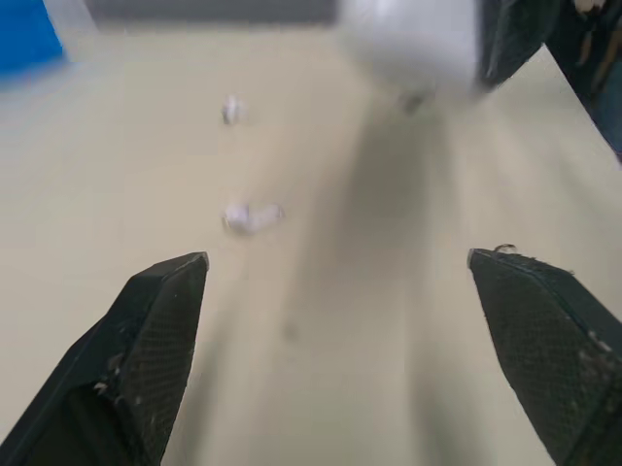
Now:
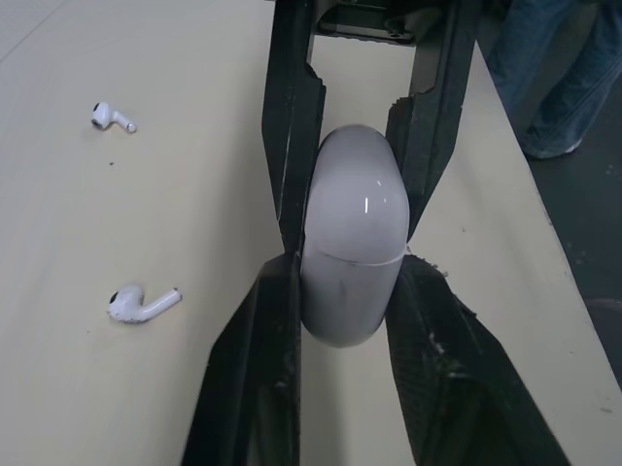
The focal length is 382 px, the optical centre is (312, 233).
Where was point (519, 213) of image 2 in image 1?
[601, 204]
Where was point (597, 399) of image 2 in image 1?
out of view
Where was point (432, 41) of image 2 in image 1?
out of view
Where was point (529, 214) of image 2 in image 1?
[612, 206]
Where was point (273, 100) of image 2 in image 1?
moved
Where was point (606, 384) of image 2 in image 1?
out of view
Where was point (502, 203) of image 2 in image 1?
[583, 195]
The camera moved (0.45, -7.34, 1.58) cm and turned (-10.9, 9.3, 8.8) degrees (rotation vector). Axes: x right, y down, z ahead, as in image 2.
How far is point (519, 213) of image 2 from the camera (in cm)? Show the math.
Same point in image 1: (601, 204)
Lens distortion: small
Corrected for the turn = (601, 204) rotated by (10.9, -9.3, -8.8) degrees = (511, 98)
Shift in y = 98 - 213 = -115 px
Pixels from centre = 98 - 233 = -135 px
Depth = (focal length * move down - pixels from centre * move ahead) / shift = (382 * (-7.34) - (-135) * 1.58) / (-115) = (-2803.88 - (-213.3)) / (-115) = -2590.58 / (-115) = 22.5 cm
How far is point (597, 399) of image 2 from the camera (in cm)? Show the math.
Same point in image 1: out of view, so can't triangulate
Depth by eye: about 16.3 cm
